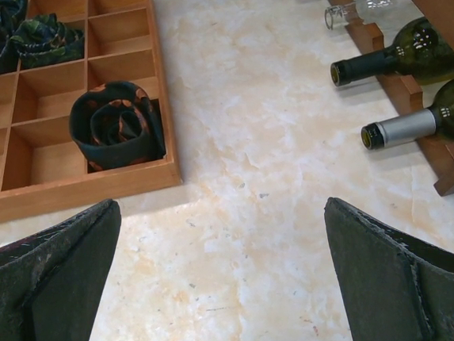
Suppose a robot must pull the wooden compartment tray at x=3, y=171, not push it, so it lines up with the image centre. Which side of the wooden compartment tray at x=3, y=171 should the gripper hold, left or right? -> right
If you ran np.fliplr on the photo, which side would the wooden compartment tray at x=3, y=171 appear on, left or right? -> right
